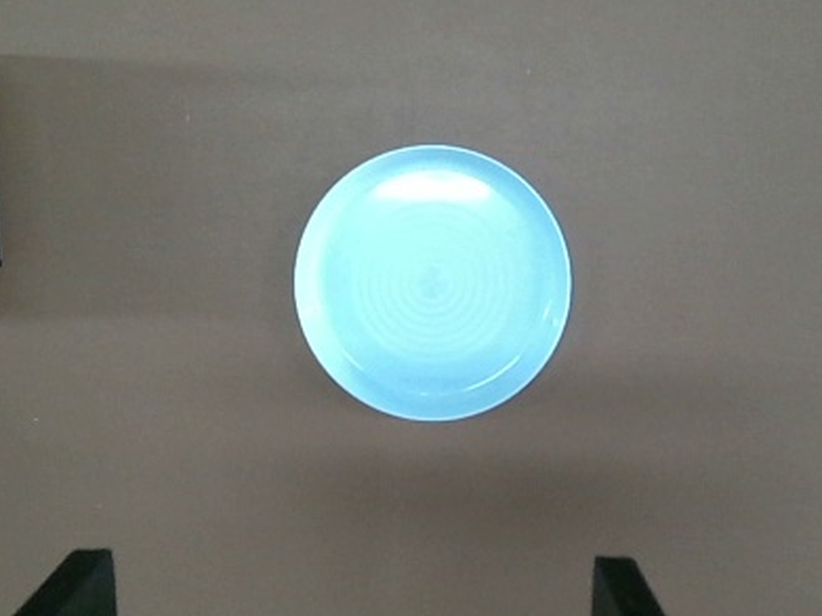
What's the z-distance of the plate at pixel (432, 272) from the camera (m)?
0.557 m from the camera.

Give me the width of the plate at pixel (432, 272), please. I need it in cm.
Approximately 18.4 cm.

